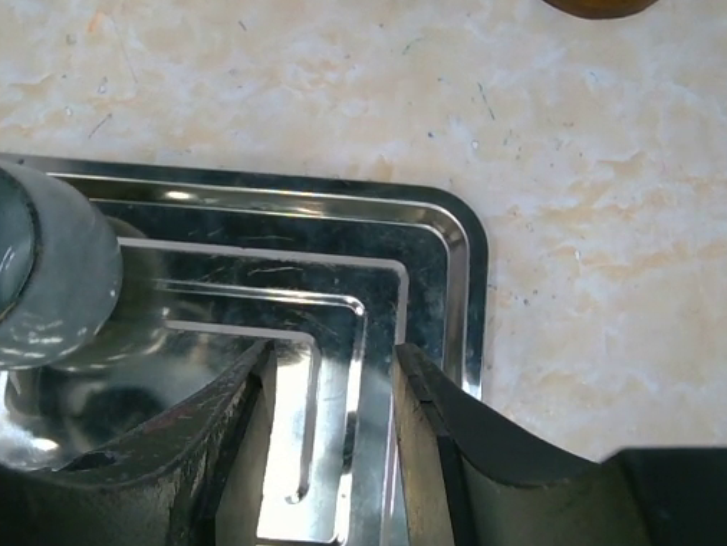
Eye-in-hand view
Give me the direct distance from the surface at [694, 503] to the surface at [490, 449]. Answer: About 5.1 centimeters apart.
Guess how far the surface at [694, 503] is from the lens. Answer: About 3.3 centimeters from the camera.
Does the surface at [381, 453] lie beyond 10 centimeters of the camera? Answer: Yep.
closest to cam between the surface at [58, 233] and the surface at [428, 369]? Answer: The surface at [428, 369] is closer to the camera.
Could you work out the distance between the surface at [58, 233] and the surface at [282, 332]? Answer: Roughly 12.1 centimeters in a straight line.
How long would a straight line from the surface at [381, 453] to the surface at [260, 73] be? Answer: It's about 22.6 centimeters.
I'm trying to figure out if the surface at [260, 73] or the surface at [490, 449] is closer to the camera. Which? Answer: The surface at [490, 449] is closer.
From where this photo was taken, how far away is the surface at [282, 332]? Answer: The camera is 30.2 centimeters from the surface at [282, 332].
